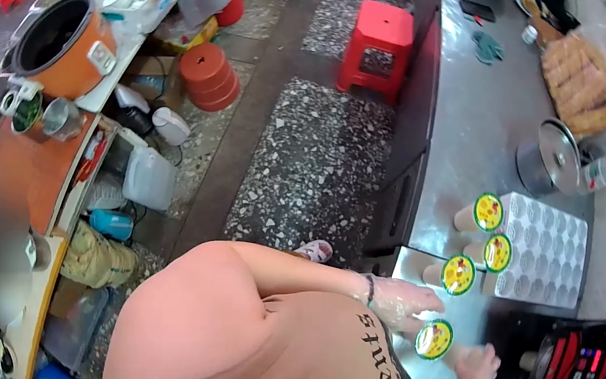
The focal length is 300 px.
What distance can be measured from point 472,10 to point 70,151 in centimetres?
158.1

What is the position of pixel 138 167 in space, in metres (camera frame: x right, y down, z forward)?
(-0.707, -0.088, 1.177)

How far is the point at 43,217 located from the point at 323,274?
3.130 feet

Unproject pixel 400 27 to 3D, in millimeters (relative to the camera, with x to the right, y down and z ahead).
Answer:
(513, -783, 1303)

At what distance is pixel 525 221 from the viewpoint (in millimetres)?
668

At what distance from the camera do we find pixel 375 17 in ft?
4.097

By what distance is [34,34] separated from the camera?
629 mm

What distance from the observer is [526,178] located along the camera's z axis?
2.356 feet

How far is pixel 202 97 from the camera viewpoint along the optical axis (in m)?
1.514

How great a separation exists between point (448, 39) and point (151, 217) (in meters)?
1.589

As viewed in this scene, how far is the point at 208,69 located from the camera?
1395 mm

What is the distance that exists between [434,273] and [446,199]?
0.195m

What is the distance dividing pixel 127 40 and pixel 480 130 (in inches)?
46.90

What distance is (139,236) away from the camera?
4.758 feet

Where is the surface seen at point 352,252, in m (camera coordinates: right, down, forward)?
(0.238, 0.296, 1.399)

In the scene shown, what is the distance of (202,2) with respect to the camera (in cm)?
103.2

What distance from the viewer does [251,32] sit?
1.752 metres

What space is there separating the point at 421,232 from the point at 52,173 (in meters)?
1.130
